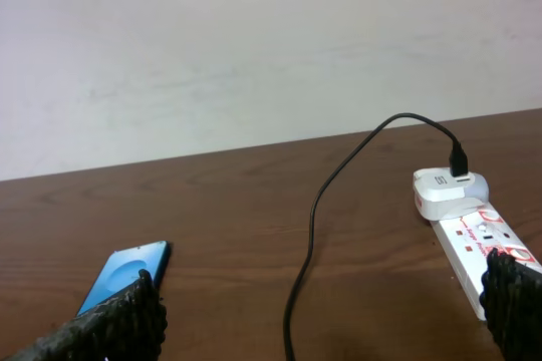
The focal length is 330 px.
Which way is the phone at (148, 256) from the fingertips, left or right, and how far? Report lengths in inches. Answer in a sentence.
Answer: The side-to-side move that centers the gripper on the phone at (148, 256) is 7.6 inches to the left.
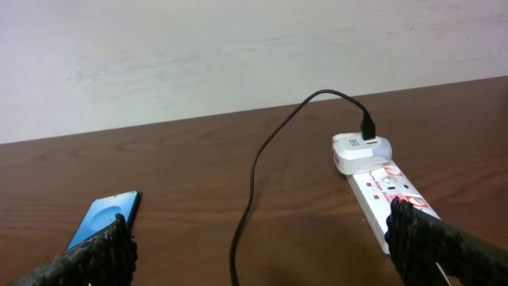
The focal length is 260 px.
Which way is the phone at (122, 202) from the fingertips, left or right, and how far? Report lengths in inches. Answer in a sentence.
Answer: The side-to-side move that centers the gripper on the phone at (122, 202) is 7.6 inches to the left.
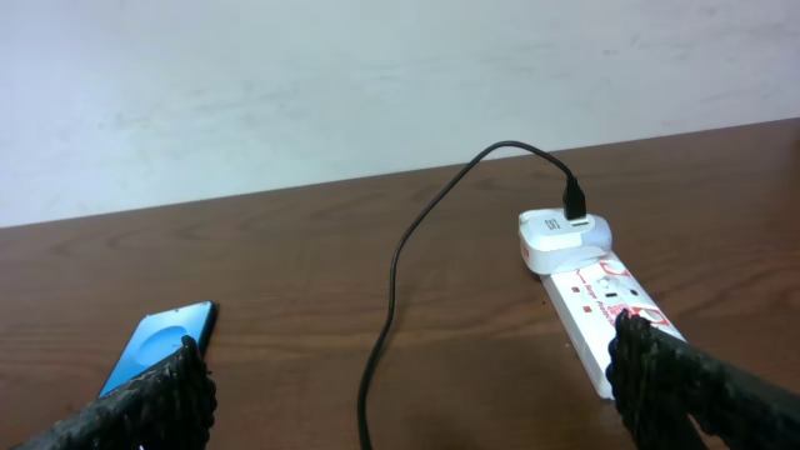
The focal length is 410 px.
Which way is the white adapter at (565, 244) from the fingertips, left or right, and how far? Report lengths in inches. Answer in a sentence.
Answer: The side-to-side move that centers the gripper on the white adapter at (565, 244) is 5.2 inches to the right.
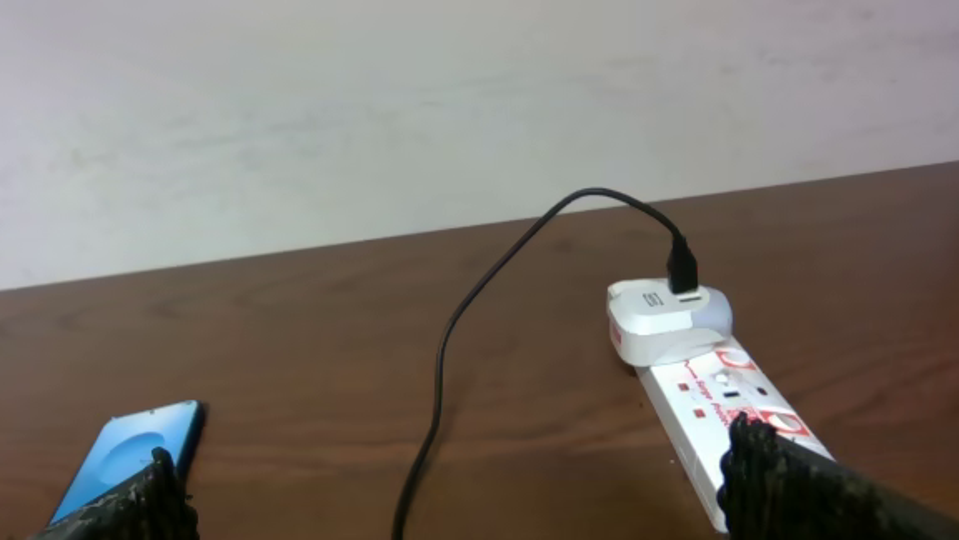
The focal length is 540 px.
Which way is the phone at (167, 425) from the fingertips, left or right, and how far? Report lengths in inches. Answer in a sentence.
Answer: The side-to-side move that centers the gripper on the phone at (167, 425) is 7.6 inches to the left.
